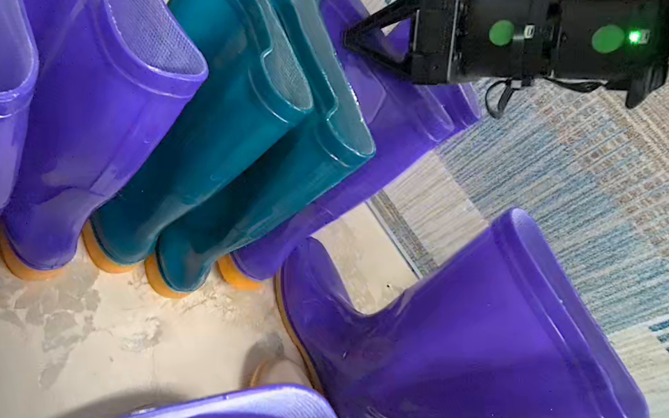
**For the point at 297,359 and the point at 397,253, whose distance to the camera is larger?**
the point at 397,253

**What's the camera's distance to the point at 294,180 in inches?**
13.1 inches

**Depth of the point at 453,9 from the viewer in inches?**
13.6 inches

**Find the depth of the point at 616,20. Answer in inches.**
12.6 inches

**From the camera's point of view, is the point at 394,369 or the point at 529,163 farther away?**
the point at 529,163

